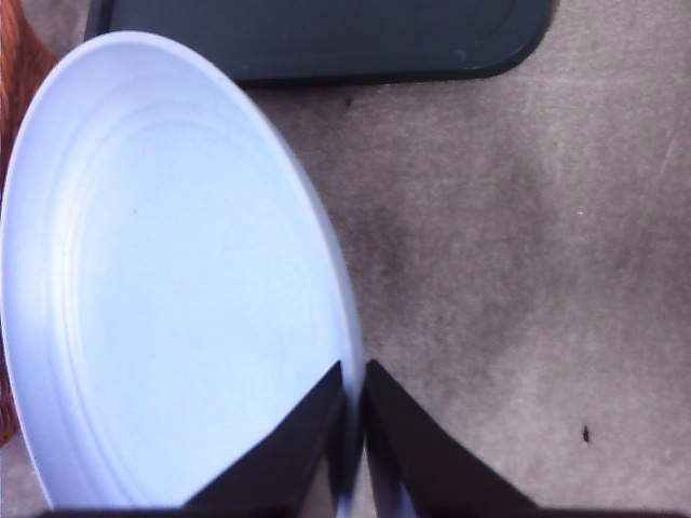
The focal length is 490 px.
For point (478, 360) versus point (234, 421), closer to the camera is point (234, 421).
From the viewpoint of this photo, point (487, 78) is 196 millimeters away.
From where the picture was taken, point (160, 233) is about 179 millimeters away.
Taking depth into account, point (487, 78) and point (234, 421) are 160 millimeters apart.
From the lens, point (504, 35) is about 189 millimeters away.
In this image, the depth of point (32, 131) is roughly 185 millimeters.
